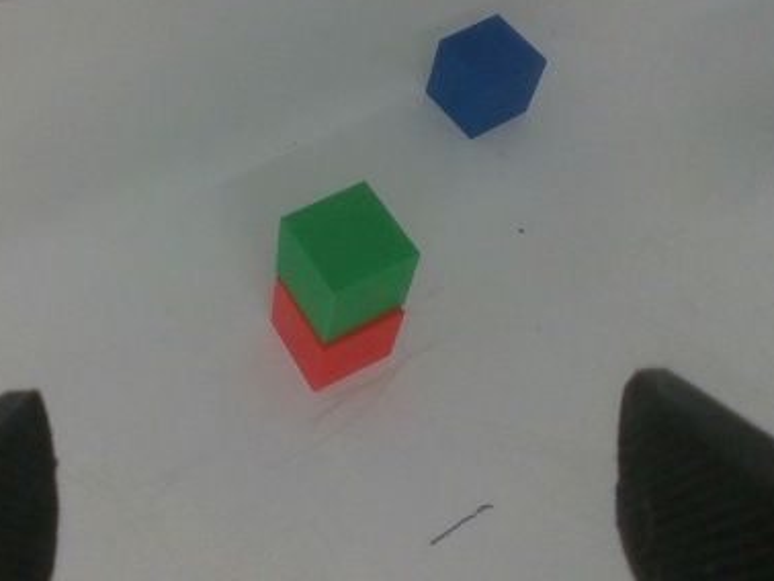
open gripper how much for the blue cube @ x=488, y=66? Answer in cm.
Probably around 7 cm.
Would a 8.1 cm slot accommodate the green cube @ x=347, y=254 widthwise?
Yep.
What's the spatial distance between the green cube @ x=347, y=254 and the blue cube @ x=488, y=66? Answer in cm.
It comes to 21 cm.
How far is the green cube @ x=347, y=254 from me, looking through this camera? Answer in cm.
Roughly 44 cm.
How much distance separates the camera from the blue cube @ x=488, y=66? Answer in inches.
The blue cube @ x=488, y=66 sits about 23 in away.
